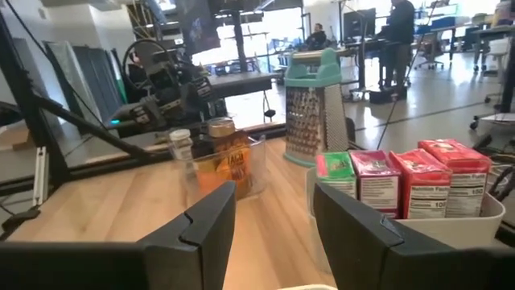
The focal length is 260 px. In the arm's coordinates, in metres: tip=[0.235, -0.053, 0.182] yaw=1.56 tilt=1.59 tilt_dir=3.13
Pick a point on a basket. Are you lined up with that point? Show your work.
Basket: pixel (199, 185)
Where the gripper would land, going straight down: below the image
Offset right in the image ≈ -0.137 m
Offset up in the image ≈ 0.332 m
Image right, in the arm's axes = (cos(yaw), sin(yaw)) = (cos(1.56), sin(1.56)) = (0.011, 1.000)
Image up, in the arm's axes = (-sin(yaw), cos(yaw)) = (-1.000, 0.011)
Move = offset right × image right + offset up × image up = -0.137 × (0.011, 1.000) + 0.332 × (-1.000, 0.011) = (-0.334, -0.133) m
New position = tip + move = (0.235, -0.053) + (-0.334, -0.133) = (-0.099, -0.186) m
Distance to move = √((-0.334)² + (-0.133)²) = 0.360 m
Lined up (within 0.02 m)? 0.360 ≥ 0.02, so no
